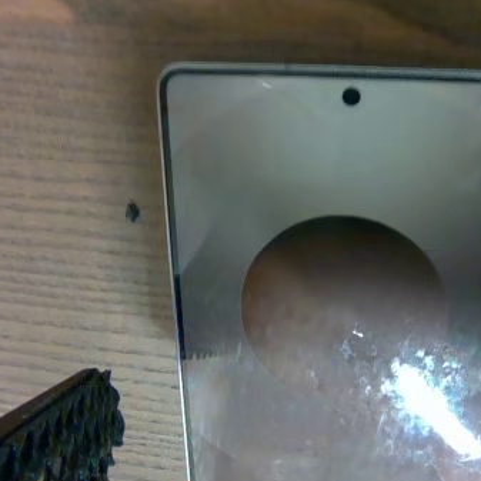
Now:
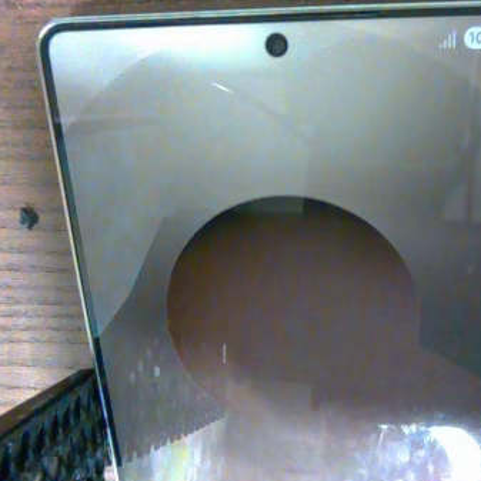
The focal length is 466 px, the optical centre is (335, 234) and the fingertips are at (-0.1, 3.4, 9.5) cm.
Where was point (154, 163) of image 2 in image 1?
[245, 179]
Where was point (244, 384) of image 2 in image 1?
[298, 363]
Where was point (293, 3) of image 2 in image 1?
[366, 61]
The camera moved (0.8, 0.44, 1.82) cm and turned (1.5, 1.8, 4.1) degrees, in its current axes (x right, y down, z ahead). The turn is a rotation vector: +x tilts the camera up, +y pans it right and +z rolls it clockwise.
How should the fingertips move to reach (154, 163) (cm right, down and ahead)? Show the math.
Match in image 1: (245, 179)
Lens distortion: small
Without the rotation = (245, 179) rotated by (-1.5, -1.8, -4.1) degrees = (227, 198)
Shift in x = 227 - 154 = 73 px
Pixels from centre = 227 - 335 = -108 px
Depth = (focal length × move right - pixels from centre × move ahead) / shift = (466 × 0.8 - (-108) × 1.82) / 73 = (372.8 - (-196.56)) / 73 = 569.36 / 73 = 7.8 cm
Right of the camera = (x - centre x) × depth / focal length = (154 - 335) × 7.8 / 466 = -3.0 cm
Down from the camera = (y - centre y) × depth / focal length = (163 - 234) × 7.8 / 466 = -1.2 cm
From the fingertips = (right, down, depth) - fingertips = (-3.0, -1.2, 7.8) - (-0.1, 3.4, 9.5) = (-2.9, -4.6, -1.7) cm
Between the fingers? no
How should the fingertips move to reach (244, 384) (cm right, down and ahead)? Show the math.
Match in image 1: (298, 363)
Lens distortion: small
Without the rotation = (298, 363) rotated by (-1.5, -1.8, -4.1) degrees = (293, 379)
Shift in x = 293 - 244 = 49 px
Pixels from centre = 293 - 335 = -42 px
Depth = (focal length × move right - pixels from centre × move ahead) / shift = (466 × 0.8 - (-42) × 1.82) / 49 = (372.8 - (-76.44)) / 49 = 449.24 / 49 = 9.2 cm
Right of the camera = (x - centre x) × depth / focal length = (244 - 335) × 9.2 / 466 = -1.8 cm
Down from the camera = (y - centre y) × depth / focal length = (384 - 234) × 9.2 / 466 = 3.0 cm
From the fingertips = (right, down, depth) - fingertips = (-1.8, 3.0, 9.2) - (-0.1, 3.4, 9.5) = (-1.7, -0.4, -0.3) cm
Between the fingers? yes
